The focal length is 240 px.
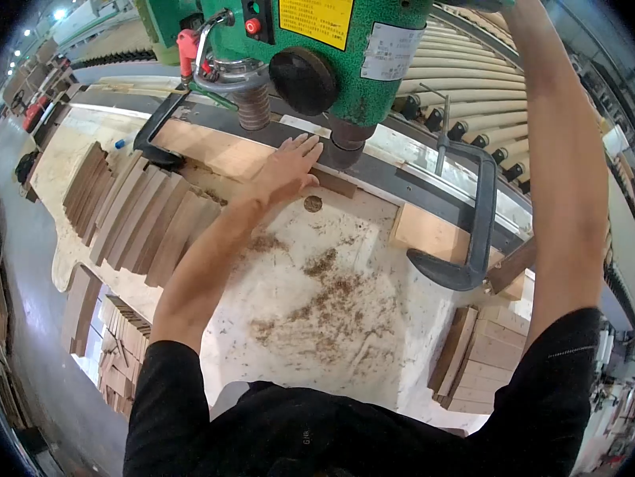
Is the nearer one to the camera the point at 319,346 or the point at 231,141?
the point at 319,346

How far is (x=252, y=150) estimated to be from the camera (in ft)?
1.49

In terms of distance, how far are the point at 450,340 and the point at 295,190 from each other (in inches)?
16.05

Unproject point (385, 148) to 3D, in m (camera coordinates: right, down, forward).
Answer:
(0.157, -0.211, 0.528)

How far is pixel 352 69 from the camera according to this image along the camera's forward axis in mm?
180

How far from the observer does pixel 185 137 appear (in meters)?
0.46

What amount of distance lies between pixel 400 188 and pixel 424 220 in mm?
78

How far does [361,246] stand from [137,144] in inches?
22.30

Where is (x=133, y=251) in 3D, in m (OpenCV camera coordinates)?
(-0.292, 0.018, 0.305)

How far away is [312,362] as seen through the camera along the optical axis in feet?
1.30

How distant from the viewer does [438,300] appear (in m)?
0.43

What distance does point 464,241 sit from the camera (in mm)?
427

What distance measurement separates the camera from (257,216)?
35.4cm

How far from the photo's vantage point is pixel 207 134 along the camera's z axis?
467mm

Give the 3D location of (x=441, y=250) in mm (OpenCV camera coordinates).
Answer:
(234, 22, 419)

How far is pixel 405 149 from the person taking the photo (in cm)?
53.7

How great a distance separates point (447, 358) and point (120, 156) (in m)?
0.90

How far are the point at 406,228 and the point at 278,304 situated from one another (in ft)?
0.87

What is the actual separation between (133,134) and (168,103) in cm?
14.1
